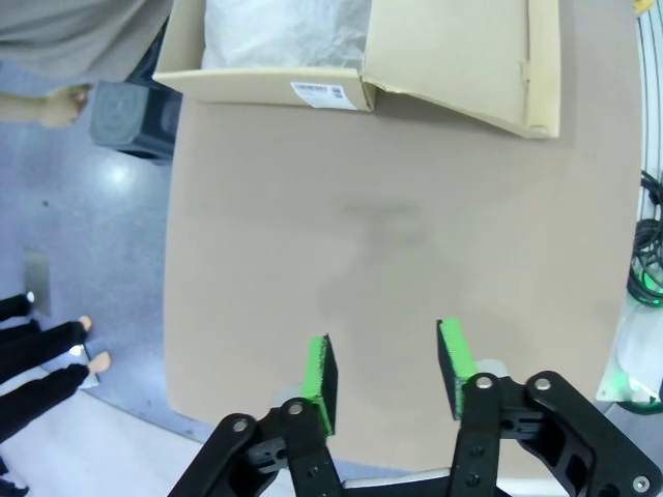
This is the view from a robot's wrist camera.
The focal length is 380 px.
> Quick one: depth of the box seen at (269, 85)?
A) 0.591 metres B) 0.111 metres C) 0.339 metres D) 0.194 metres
C
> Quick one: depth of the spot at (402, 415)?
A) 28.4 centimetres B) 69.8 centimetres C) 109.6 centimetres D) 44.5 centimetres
D
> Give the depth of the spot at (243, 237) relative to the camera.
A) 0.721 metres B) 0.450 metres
B
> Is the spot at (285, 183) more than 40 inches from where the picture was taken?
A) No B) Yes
A
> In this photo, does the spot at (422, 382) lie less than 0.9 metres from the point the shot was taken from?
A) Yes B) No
A
